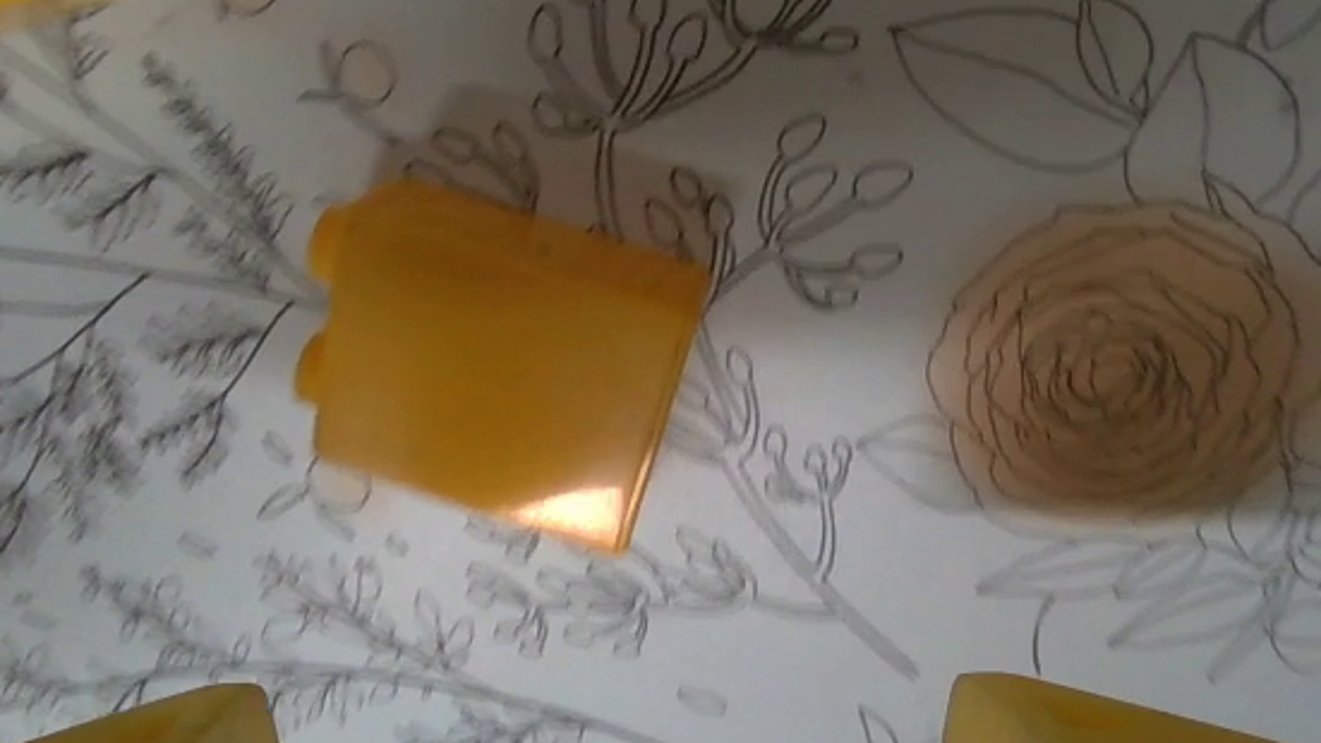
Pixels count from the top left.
Q1. Would the yellow lego go between two walls 0.05 meters apart? (Y/N)
A1. Y

Q2. What's the distance from my viewpoint to the yellow lego (meters)?
A2. 0.098

